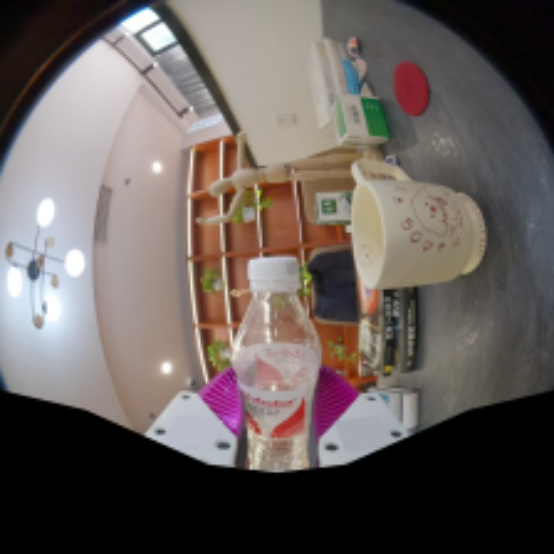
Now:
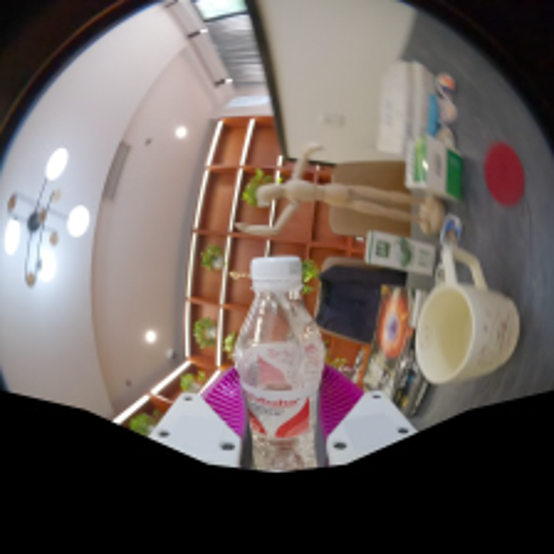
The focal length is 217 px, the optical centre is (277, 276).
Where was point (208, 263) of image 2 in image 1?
[209, 287]
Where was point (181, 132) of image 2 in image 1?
[157, 166]
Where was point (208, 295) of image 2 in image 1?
[216, 318]
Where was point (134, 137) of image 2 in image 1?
[113, 179]
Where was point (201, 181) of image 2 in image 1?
[186, 210]
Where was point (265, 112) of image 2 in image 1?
[232, 131]
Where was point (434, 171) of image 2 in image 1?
[352, 121]
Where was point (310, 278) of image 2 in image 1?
[308, 279]
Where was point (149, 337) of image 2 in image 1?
[165, 368]
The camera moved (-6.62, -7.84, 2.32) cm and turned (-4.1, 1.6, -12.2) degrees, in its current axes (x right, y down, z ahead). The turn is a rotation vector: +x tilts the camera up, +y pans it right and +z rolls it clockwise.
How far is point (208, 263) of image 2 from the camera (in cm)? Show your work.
In image 1: (209, 287)
Lens distortion: small
Corrected for the turn = (209, 287) rotated by (4.1, -1.6, 12.2) degrees = (203, 256)
Parallax in y = 256 - 263 = -7 px, too small to triangulate
Depth ~ 235.4 cm
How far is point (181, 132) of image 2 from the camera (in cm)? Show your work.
In image 1: (157, 166)
Lens distortion: too large to triangulate
Depth ~ 181.2 cm
